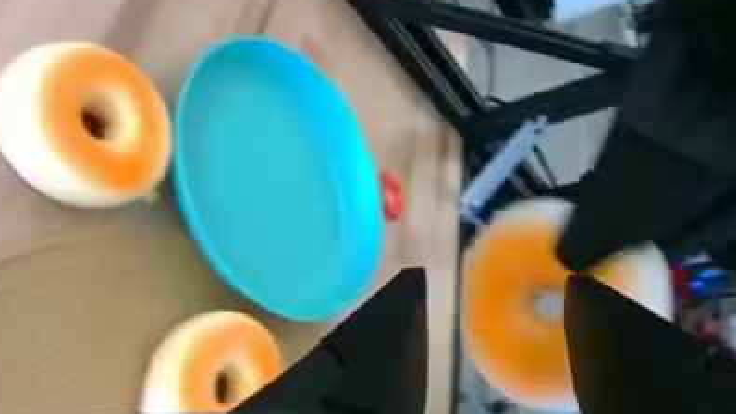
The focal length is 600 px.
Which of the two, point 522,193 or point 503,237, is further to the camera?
point 522,193

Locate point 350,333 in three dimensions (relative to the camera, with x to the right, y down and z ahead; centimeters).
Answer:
(-0.2, 1.6, 8.0)

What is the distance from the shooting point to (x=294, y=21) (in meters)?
0.506

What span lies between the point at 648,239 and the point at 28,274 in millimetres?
271

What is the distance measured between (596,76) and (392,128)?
24.3cm

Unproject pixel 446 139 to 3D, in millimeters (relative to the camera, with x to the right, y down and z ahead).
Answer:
(94, -79, 698)

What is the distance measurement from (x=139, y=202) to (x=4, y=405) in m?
0.117

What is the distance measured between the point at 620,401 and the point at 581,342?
0.62 inches

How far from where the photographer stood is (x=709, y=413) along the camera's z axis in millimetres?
58

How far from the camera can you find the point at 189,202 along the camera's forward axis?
344 mm

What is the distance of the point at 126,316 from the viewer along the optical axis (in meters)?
0.325

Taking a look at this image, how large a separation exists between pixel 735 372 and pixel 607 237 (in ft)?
0.223

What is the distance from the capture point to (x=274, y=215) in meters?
0.429

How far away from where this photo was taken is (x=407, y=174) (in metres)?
0.602

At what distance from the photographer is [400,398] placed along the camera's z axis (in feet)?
0.240

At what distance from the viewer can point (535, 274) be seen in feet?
0.473

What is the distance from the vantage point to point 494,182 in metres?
0.693

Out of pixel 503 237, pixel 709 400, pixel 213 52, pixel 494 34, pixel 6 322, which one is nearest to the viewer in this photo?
pixel 709 400

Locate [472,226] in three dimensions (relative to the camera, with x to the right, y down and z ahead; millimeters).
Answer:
(123, 22, 688)

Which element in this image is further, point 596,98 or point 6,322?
point 596,98

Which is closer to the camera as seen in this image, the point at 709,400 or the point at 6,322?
the point at 709,400

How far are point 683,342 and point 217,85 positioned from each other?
0.375 m

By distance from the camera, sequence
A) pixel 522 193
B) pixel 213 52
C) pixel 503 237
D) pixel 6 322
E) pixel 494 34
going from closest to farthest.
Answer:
pixel 503 237 < pixel 6 322 < pixel 213 52 < pixel 494 34 < pixel 522 193
